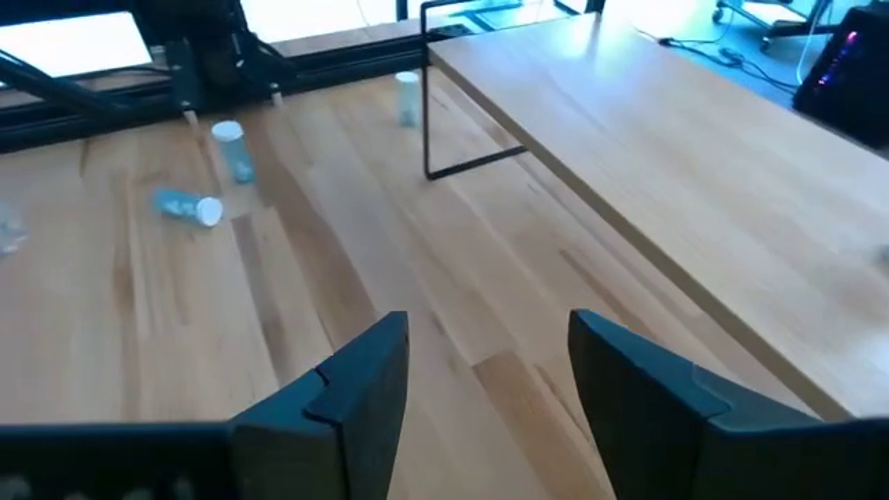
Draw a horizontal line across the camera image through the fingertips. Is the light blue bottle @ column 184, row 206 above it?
Yes.
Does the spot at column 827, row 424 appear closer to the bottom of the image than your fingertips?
Yes.
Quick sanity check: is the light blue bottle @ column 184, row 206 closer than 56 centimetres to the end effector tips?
Yes.
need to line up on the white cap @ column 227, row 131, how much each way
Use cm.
Left 23.7 centimetres; up 1.1 centimetres.
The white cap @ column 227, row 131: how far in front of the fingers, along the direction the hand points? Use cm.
36.3 centimetres.
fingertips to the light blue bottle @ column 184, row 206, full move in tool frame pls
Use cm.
Left 27.3 centimetres; down 5.6 centimetres; forward 32.6 centimetres.
